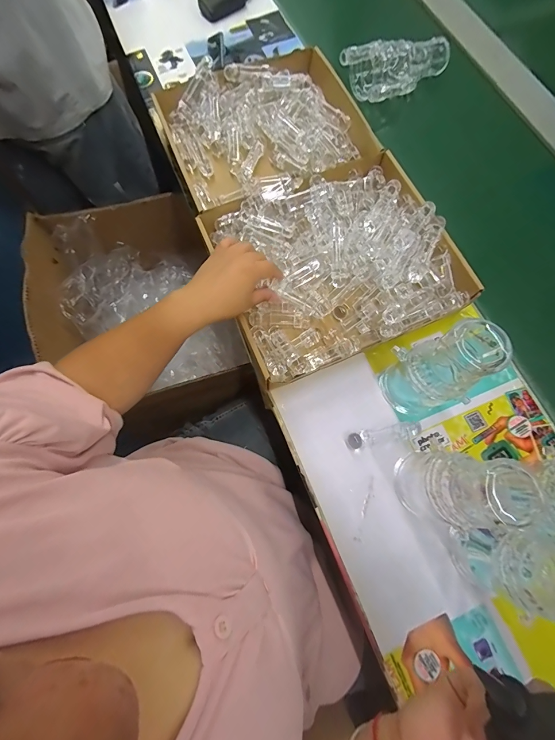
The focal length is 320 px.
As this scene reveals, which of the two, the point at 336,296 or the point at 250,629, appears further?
the point at 336,296

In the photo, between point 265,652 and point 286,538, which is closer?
point 265,652

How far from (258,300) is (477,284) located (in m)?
0.293

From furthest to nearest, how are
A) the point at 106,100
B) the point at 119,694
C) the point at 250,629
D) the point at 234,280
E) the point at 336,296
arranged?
the point at 106,100 > the point at 336,296 > the point at 234,280 > the point at 250,629 > the point at 119,694

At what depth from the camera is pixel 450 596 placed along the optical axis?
0.378 m

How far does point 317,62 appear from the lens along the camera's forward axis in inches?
22.65

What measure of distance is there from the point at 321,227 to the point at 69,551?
0.466 m

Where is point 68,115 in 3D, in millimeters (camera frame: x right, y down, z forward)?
(-398, -484, 614)

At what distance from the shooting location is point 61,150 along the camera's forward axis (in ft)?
2.215

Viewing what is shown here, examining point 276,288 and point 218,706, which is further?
point 276,288

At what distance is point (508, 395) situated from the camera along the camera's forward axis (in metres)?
0.440

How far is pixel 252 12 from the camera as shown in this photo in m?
0.685

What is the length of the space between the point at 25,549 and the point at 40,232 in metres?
0.701

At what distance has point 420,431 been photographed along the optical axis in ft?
1.409

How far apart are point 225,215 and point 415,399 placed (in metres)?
0.379

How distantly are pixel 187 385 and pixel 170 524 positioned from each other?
0.317 m

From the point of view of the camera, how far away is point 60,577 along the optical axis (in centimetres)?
19.7

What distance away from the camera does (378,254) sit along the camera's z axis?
443 millimetres

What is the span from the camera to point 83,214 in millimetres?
653

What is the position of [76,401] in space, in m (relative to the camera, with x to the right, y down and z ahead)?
(-0.199, 0.031, 0.320)

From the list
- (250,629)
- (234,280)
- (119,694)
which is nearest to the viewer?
(119,694)

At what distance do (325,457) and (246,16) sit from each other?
35.82 inches

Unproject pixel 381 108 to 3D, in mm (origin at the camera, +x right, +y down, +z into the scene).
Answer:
(205, -515, 637)
